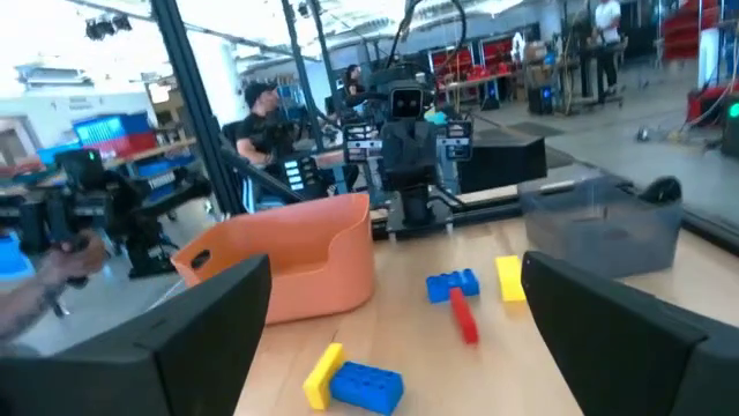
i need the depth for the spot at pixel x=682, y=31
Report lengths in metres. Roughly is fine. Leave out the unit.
4.6
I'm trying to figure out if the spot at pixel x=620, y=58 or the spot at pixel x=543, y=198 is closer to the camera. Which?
spot at pixel x=543, y=198
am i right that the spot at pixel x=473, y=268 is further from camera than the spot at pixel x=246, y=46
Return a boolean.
false
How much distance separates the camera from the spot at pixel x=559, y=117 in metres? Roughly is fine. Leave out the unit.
5.1
